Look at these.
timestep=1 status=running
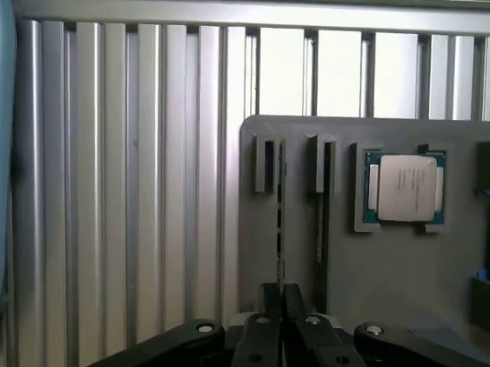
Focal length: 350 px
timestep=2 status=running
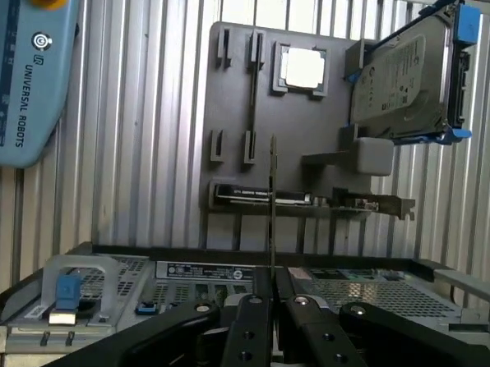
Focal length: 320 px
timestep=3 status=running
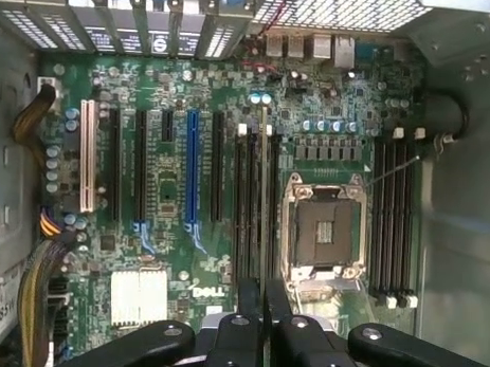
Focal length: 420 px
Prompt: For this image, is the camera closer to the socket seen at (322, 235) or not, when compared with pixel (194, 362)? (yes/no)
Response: no

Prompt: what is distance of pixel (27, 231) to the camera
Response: Roughly 311 mm from the viewpoint.

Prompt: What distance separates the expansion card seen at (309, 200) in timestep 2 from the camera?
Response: 306 mm or so.

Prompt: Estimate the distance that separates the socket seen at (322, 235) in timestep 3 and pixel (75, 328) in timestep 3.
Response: It comes to 221 mm.

